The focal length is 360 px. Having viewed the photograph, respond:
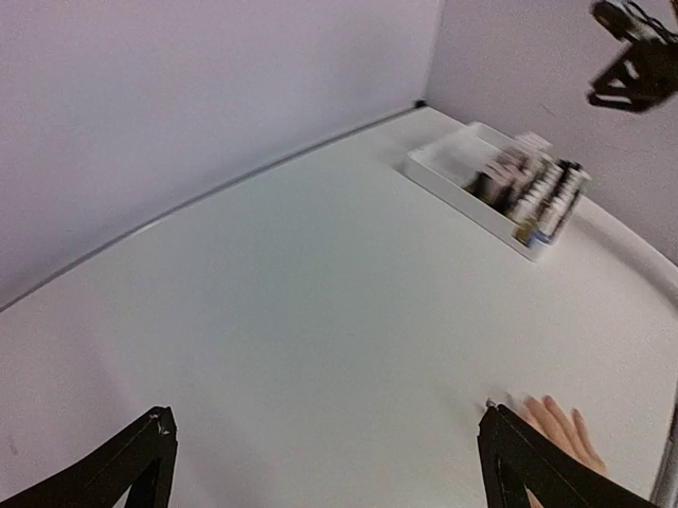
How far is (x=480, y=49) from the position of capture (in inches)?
26.07

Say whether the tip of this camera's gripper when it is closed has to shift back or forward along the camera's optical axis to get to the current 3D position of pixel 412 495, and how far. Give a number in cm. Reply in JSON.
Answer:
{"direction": "forward", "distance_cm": 16.4}

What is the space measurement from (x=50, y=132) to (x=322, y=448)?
0.438 m

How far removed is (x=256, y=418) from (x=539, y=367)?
1.017 ft

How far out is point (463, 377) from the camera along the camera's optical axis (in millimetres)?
341

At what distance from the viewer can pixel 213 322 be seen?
1.210 feet

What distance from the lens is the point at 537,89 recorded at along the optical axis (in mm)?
614

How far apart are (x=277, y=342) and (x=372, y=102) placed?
0.550 m

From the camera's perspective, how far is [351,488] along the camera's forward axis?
0.261 m

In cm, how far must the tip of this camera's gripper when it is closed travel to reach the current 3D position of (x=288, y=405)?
24.1

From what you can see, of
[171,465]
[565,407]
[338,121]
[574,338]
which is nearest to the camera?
[171,465]

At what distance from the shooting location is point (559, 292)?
16.85 inches

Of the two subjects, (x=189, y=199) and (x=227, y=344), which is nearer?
(x=227, y=344)

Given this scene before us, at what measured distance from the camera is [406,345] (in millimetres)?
365

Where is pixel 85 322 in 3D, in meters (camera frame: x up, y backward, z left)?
(-0.086, -0.347, 0.283)

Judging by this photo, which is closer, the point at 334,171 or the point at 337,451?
the point at 337,451

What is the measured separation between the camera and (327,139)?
0.676 m

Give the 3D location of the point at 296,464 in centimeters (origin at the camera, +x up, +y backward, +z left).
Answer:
(-18.8, -27.4, 2.9)

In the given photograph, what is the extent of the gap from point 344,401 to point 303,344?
0.242ft

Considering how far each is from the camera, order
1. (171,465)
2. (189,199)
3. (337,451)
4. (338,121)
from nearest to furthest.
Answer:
(171,465) < (337,451) < (189,199) < (338,121)

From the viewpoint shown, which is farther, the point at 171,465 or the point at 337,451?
the point at 337,451

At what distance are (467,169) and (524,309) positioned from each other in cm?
30.0

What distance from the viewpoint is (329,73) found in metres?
0.577

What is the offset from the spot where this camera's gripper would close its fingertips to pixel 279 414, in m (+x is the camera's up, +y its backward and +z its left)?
(-0.100, -0.213, 0.046)

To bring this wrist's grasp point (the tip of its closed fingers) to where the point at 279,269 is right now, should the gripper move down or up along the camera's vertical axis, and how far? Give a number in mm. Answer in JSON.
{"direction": "up", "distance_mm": 27}

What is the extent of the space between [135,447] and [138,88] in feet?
1.384

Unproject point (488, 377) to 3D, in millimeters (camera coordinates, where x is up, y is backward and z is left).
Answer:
(-137, -341, -169)
